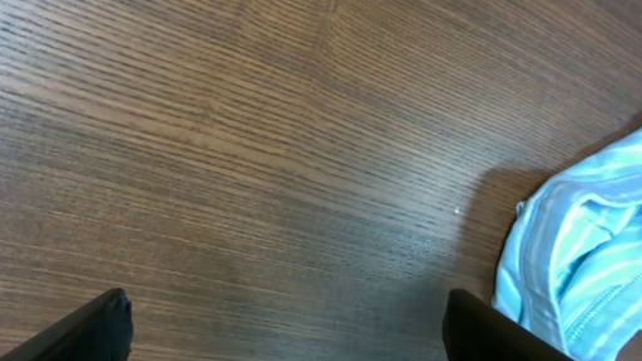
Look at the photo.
Query: What distance is the spot at x=279, y=323 from the camera at in cm? Format: JSON
Result: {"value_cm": 19.7}
Query: What distance is the garment near x=607, y=251 from the camera at in cm? Format: JSON
Result: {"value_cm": 25.4}
Query: What depth does the camera see the spot at x=618, y=101 at in cm? Format: JSON
Result: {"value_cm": 25.7}
Query: Please report the distance between the lens and the spot at x=225, y=242. (in cm) Format: JSON
Result: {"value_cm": 18.0}
Query: What depth would a depth sensor at the camera report for the spot at x=39, y=30 in cm? Format: JSON
Result: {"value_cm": 14.0}
Query: how far apart the garment near x=607, y=251 and the spot at x=225, y=242
(in cm) Format: JSON
Result: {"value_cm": 22.4}
